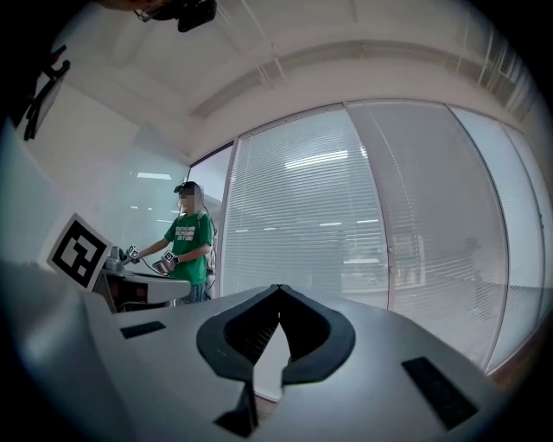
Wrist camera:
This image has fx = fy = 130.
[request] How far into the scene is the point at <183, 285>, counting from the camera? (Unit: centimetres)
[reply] 15.6 cm
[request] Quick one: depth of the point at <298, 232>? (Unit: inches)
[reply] 28.3 in
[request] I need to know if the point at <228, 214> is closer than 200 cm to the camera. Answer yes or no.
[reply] Yes
